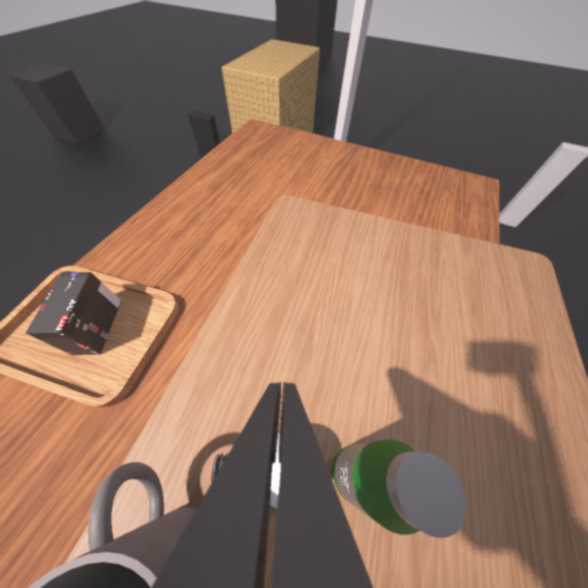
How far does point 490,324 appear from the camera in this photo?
309mm

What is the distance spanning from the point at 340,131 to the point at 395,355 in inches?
50.80

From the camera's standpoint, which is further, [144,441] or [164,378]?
[164,378]

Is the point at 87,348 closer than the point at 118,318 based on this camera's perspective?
Yes

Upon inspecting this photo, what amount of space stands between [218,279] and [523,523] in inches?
14.95

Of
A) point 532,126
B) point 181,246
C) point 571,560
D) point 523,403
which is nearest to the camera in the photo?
point 571,560

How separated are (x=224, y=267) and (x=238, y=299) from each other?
2.32 inches

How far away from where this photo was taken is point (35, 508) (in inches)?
8.09

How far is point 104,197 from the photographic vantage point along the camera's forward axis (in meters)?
1.343

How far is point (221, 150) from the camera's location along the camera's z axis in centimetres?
50.7

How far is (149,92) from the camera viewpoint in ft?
6.805

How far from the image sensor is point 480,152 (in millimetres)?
1709

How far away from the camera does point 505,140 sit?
1.815 metres

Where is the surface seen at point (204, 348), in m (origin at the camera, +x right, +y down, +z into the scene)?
(-0.101, 0.061, 0.282)

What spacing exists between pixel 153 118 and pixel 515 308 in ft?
7.856

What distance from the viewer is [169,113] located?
1.884m

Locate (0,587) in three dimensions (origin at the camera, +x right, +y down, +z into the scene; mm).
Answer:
(-212, 212, 182)

